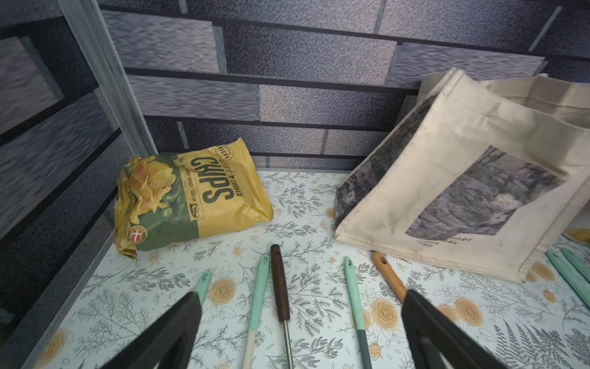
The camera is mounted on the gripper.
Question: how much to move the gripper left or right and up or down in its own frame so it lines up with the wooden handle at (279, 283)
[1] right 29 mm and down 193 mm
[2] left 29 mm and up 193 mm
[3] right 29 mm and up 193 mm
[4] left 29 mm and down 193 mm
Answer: [4] left 29 mm and down 193 mm

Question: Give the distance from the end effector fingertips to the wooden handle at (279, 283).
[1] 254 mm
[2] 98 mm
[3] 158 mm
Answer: [1] 254 mm

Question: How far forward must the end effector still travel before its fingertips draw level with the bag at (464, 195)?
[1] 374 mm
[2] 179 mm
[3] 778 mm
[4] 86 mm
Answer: [2] 179 mm

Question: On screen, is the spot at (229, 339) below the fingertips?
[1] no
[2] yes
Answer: [2] yes

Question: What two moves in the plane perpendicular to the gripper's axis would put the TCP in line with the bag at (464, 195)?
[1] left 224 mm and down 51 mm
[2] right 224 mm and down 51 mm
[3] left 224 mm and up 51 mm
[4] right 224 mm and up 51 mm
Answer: [2] right 224 mm and down 51 mm

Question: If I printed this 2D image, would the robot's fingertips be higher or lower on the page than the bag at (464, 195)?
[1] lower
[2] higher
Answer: [1] lower

